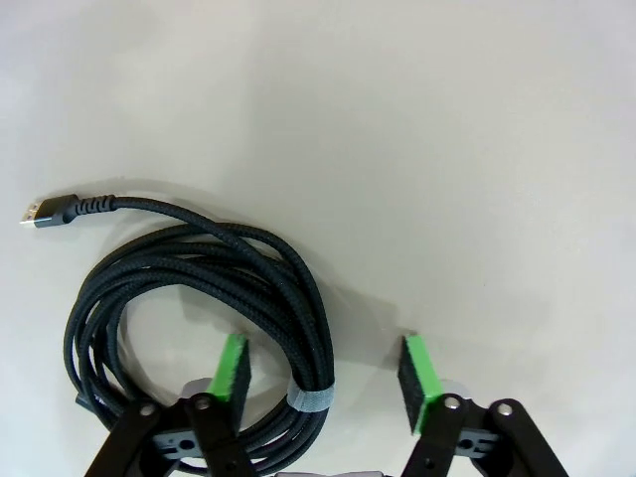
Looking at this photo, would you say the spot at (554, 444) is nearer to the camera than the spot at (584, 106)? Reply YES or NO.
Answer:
NO
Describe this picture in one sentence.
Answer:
A coiled black braided cable with a metal-tipped plug lies on a plain white surface, with two green-and-black gripper fingers reaching in from the bottom edge.
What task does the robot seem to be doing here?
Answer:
It seems to be reaching down to grasp a bundled cable.
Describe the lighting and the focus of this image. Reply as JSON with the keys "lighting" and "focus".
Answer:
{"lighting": "bright with soft shadows", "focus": "mostly clear, slightly soft"}
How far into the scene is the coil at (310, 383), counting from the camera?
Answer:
~13.7 cm
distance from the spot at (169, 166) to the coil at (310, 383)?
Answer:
~10.0 cm
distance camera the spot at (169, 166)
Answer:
~12.6 cm
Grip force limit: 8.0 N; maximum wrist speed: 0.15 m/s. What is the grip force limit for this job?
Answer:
The grip force limit is 8.0 N.
